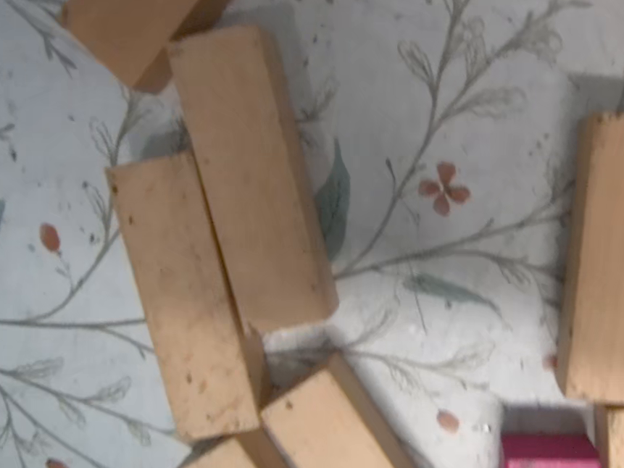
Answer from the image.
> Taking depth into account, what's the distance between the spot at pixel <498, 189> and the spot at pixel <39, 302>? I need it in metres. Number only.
0.142
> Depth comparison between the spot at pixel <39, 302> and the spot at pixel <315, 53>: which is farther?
spot at pixel <39, 302>
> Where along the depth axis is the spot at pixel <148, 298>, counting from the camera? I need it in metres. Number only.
0.149
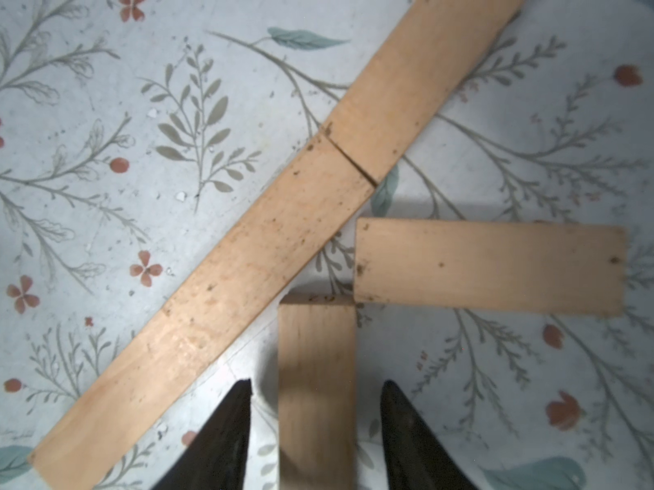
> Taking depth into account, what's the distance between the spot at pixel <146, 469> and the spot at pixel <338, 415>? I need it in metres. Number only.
0.085
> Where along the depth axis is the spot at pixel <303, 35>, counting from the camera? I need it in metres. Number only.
0.095
